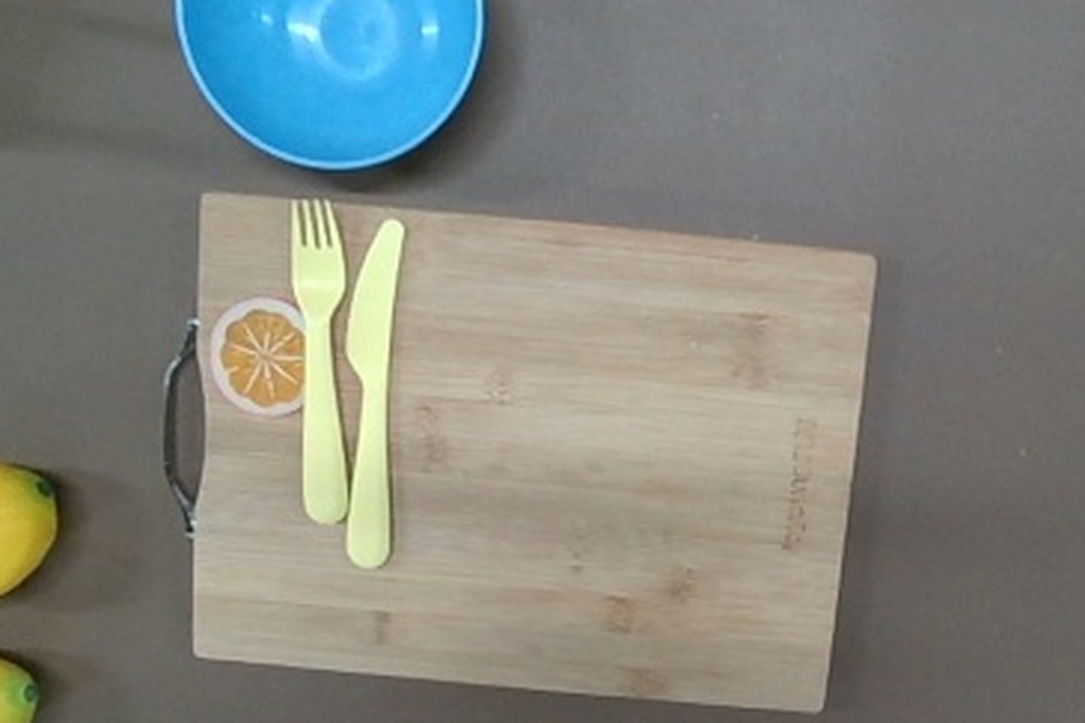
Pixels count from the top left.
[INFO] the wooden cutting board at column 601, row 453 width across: 32.5 cm
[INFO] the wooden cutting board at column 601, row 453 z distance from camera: 57.7 cm
